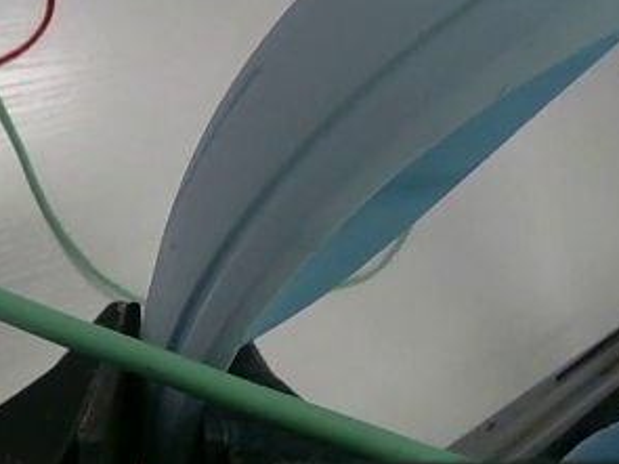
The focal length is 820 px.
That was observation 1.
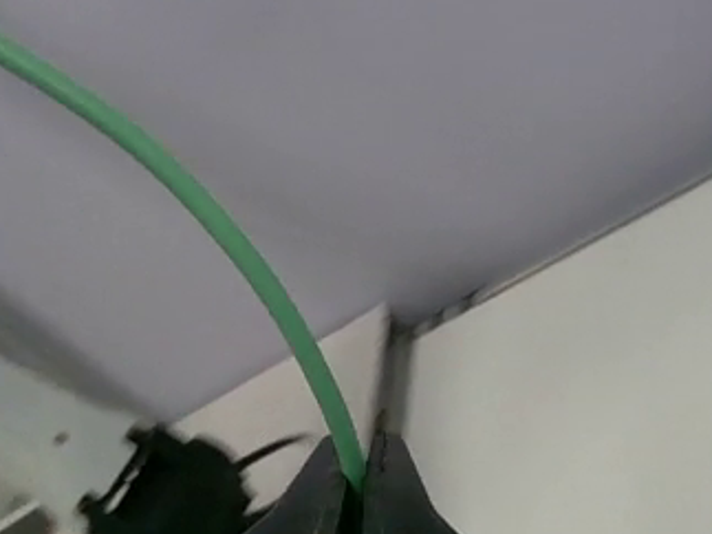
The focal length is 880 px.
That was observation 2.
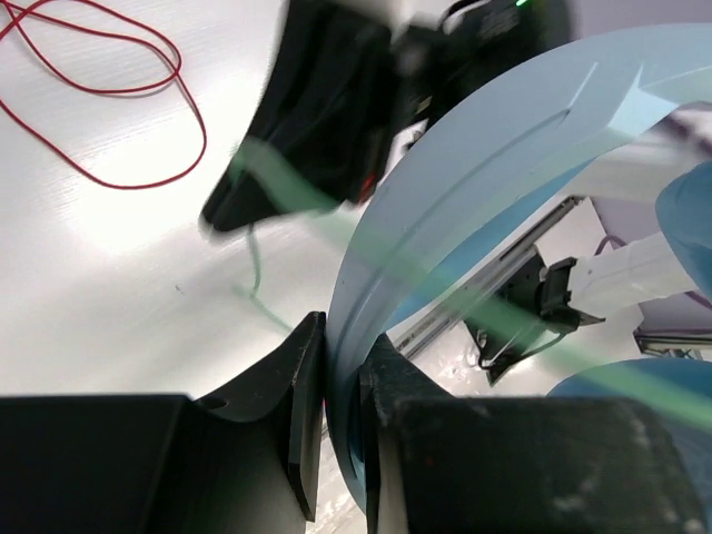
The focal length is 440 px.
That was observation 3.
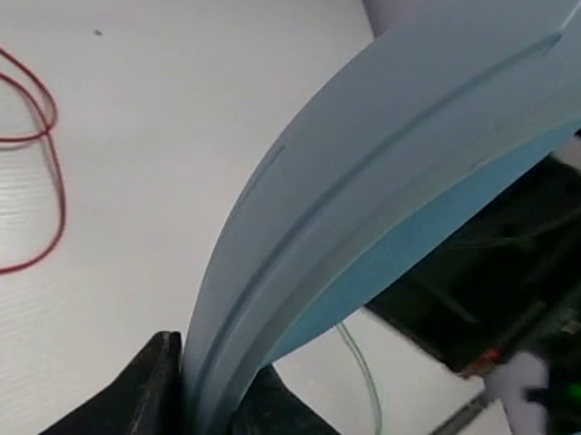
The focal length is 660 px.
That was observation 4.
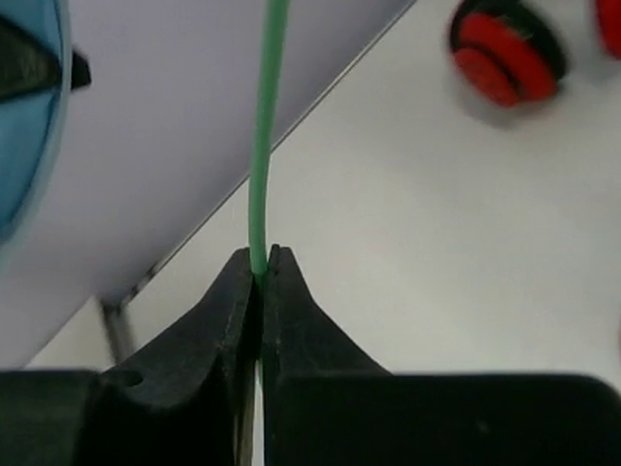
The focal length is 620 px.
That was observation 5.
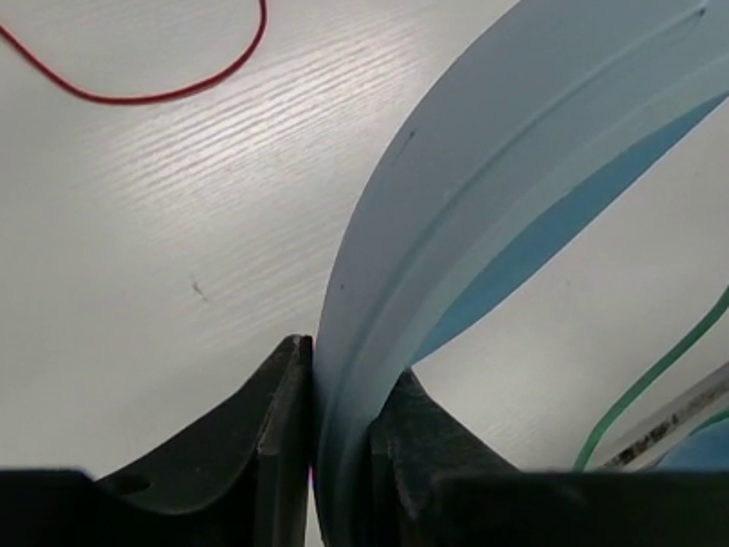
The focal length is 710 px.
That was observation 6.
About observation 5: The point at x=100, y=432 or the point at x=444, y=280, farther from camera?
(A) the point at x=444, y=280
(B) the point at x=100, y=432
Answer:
(A) the point at x=444, y=280
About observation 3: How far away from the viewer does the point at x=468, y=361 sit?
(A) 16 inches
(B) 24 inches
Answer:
(B) 24 inches
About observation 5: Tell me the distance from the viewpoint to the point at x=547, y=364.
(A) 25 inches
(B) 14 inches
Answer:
(B) 14 inches
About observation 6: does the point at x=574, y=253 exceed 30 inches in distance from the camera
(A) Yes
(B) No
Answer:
(B) No
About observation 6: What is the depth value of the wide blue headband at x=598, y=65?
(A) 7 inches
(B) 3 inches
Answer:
(B) 3 inches
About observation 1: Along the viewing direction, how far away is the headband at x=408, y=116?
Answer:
3 inches
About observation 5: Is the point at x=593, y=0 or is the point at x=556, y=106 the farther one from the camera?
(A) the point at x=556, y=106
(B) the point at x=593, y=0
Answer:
(A) the point at x=556, y=106
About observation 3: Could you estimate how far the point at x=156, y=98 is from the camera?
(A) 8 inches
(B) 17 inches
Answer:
(B) 17 inches
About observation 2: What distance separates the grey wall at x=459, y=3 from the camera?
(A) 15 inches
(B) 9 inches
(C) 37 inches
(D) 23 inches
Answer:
(D) 23 inches
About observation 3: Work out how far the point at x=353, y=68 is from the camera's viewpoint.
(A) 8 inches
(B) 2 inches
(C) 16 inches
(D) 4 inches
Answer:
(A) 8 inches
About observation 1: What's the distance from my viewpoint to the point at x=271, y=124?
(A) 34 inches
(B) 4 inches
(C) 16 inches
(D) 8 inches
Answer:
(B) 4 inches
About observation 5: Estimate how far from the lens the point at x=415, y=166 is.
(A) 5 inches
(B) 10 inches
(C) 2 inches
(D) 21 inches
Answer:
(D) 21 inches
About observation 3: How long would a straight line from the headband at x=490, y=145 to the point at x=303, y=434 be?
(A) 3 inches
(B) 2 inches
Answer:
(A) 3 inches
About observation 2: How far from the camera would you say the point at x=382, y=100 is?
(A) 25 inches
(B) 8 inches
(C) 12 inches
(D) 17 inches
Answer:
(A) 25 inches
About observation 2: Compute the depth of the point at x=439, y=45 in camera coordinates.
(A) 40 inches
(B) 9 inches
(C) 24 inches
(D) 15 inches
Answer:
(C) 24 inches
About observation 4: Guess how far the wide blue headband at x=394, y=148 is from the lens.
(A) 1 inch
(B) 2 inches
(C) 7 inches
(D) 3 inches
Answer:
(D) 3 inches
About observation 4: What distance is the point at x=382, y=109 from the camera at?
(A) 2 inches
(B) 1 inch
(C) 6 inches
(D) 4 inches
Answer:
(D) 4 inches
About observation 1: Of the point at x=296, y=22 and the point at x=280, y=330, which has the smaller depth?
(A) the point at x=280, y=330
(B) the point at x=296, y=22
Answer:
(B) the point at x=296, y=22
